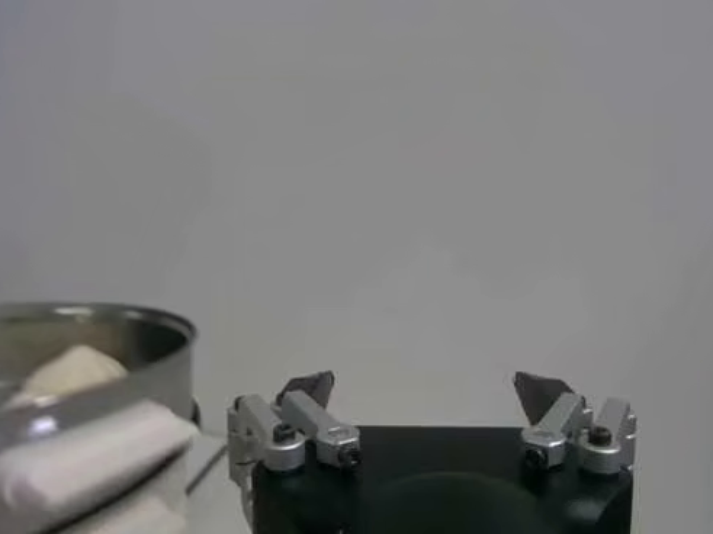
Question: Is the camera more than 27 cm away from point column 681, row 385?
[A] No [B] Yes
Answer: [B]

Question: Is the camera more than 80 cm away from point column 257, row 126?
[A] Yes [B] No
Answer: [B]

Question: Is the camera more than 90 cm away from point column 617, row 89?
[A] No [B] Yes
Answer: [A]

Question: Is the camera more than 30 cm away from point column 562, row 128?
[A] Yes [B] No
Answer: [A]

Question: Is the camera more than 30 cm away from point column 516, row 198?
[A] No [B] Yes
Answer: [B]

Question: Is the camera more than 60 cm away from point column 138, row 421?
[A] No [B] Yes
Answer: [A]

